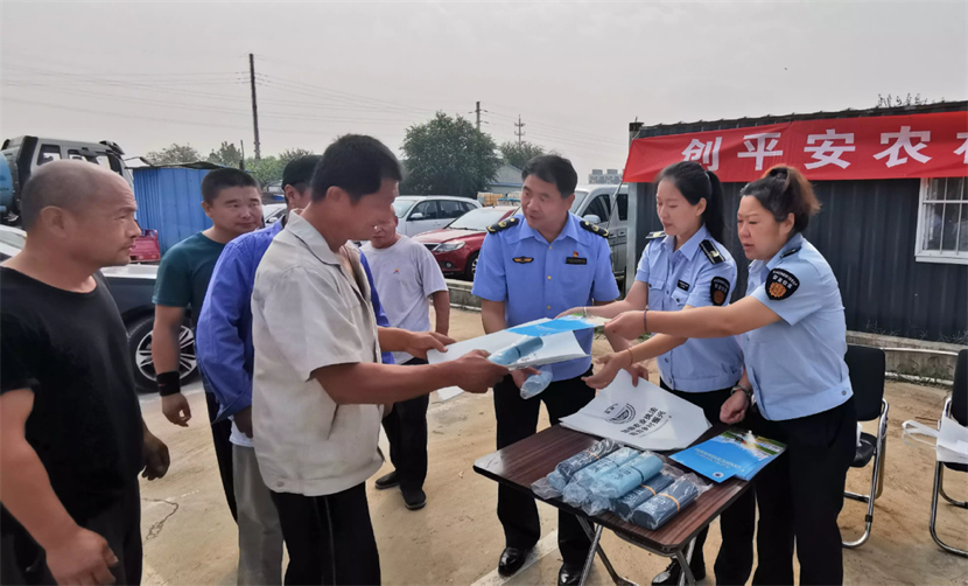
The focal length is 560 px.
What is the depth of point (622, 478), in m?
1.48
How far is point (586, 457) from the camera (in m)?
1.62
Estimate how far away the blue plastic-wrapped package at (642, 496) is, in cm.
144.0
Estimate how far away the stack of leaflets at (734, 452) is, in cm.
169.4
